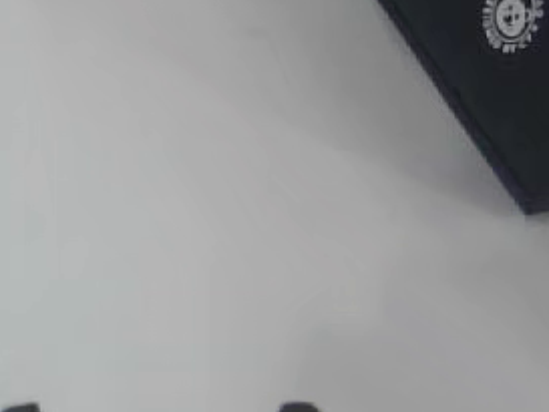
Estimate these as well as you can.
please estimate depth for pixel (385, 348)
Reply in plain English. Depth: 41.1 cm.
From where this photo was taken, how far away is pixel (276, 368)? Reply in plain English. It's roughly 40.1 cm from the lens.
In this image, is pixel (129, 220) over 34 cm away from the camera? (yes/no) Yes.
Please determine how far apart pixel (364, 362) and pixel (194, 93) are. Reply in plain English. 16.5 cm or so.
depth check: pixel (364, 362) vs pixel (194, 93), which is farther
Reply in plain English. Pixel (194, 93) is deeper.
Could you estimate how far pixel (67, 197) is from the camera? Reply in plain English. About 44.5 cm from the camera.
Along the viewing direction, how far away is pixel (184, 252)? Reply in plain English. I'd estimate 43.2 cm.
